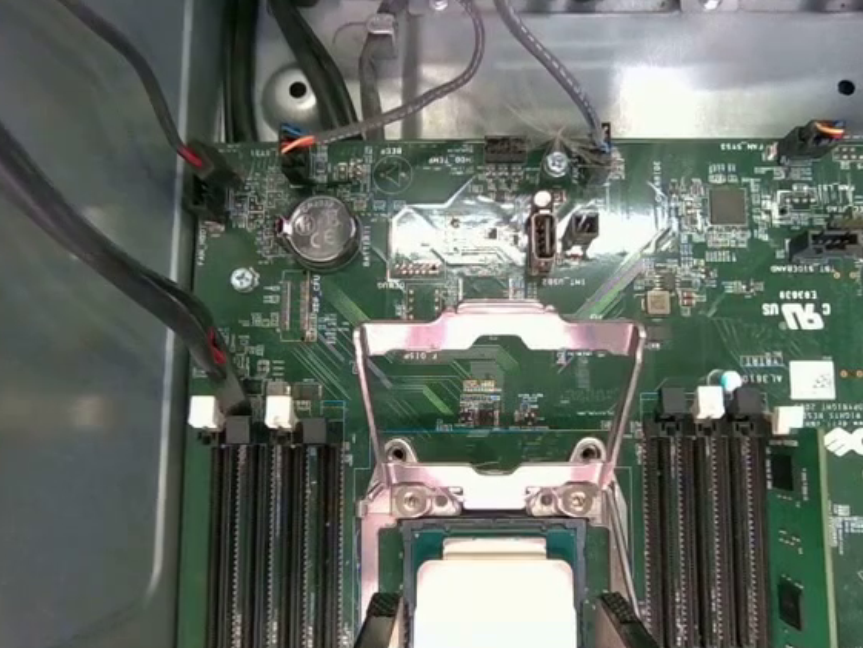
**Give the horizontal direction the white rectangular sticker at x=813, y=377 has to move in to be centred in the image.**
left

**Looking at the frame, which way is the green motherboard at x=768, y=274 from the white rectangular sticker, up or down?**
up

**left or right: which way must the green motherboard at x=768, y=274 shift to be centred horizontally in the frame?**
left

